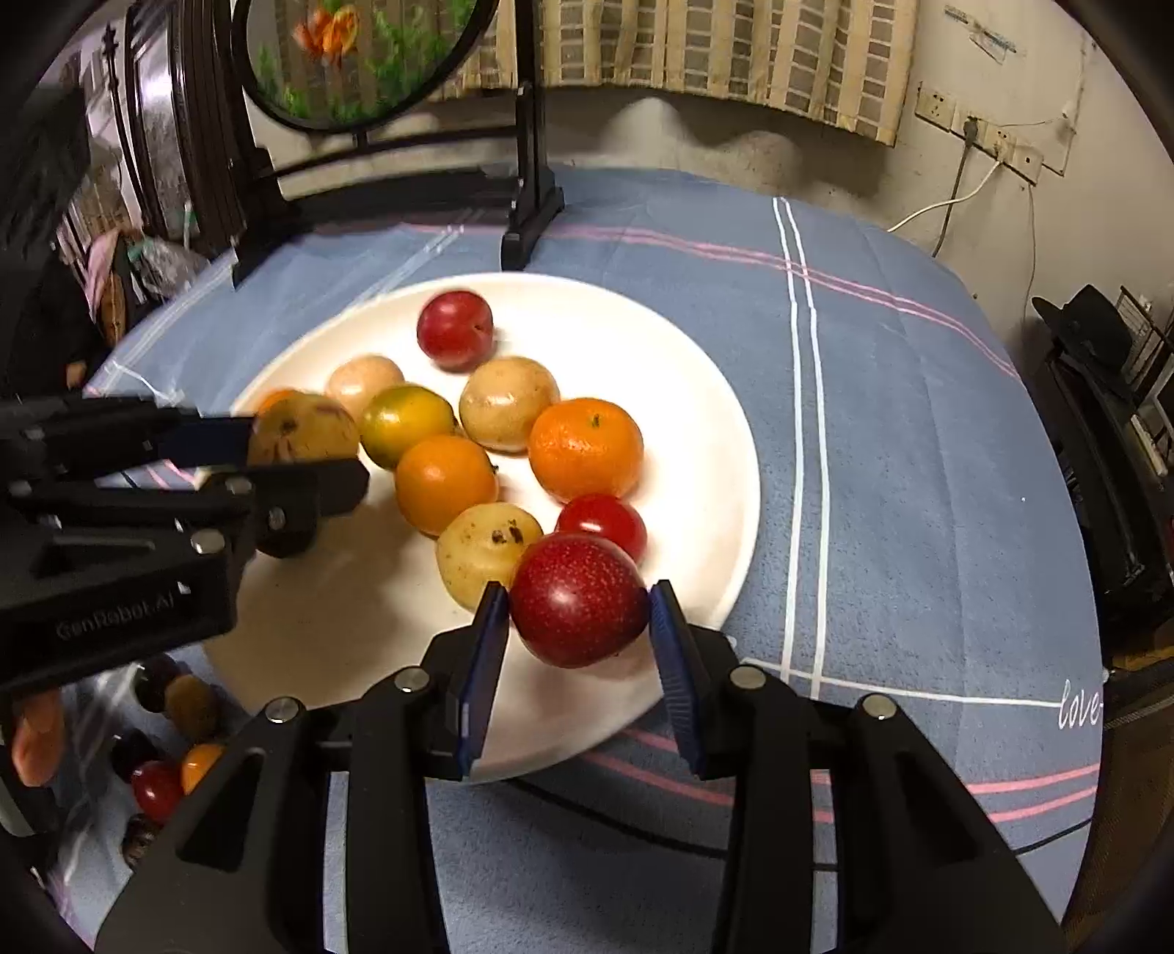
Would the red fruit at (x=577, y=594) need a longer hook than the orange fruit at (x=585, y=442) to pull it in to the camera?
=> No
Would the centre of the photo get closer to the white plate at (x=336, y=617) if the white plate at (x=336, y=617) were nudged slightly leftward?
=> No
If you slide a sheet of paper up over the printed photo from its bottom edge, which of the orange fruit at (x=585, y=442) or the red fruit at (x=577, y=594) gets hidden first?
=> The red fruit
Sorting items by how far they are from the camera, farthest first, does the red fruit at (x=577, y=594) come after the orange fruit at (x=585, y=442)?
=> Yes
